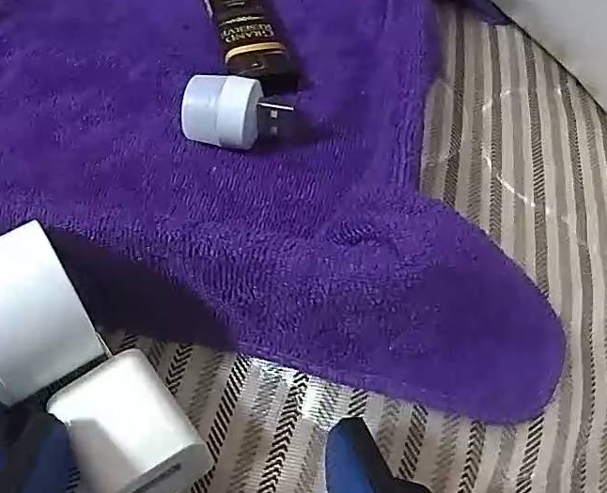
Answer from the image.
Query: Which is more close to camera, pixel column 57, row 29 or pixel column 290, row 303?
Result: pixel column 290, row 303
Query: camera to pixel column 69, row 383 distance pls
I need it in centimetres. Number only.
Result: 11.9
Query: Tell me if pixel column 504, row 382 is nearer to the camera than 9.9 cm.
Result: no
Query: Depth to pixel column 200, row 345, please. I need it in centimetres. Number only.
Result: 15.0
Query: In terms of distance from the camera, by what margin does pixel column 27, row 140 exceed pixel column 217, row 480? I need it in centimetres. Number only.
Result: 6.3
